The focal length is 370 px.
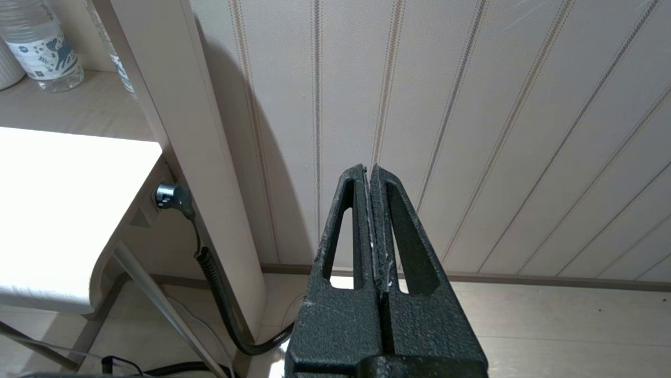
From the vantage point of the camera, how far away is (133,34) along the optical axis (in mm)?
353

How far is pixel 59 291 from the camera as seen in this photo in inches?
13.73

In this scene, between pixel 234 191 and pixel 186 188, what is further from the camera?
pixel 234 191

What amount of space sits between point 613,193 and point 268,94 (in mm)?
698

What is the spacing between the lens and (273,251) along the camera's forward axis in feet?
3.456

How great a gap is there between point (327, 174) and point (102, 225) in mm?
447

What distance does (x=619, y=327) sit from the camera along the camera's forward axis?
3.500 ft

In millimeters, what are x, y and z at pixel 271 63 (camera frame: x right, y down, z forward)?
(-102, -198, 585)

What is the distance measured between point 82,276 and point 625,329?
1.338m

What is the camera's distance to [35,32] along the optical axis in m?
0.480

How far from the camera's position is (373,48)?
0.548 m

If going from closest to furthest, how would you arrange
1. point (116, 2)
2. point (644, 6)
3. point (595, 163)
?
point (116, 2), point (644, 6), point (595, 163)

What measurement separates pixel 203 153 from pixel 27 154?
212 mm

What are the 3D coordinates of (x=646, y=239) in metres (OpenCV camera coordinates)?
(0.716, 0.115, 0.845)

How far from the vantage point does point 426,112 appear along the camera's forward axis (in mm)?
624

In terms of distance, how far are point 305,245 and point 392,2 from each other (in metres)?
0.673

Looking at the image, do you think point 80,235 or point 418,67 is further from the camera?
point 418,67

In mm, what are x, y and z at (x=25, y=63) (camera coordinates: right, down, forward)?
(-410, -166, 487)

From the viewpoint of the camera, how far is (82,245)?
377 millimetres

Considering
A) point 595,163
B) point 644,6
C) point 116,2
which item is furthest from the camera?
point 595,163

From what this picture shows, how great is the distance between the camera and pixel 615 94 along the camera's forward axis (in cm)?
56.8

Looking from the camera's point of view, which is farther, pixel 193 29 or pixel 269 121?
pixel 269 121

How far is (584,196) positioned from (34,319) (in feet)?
4.773
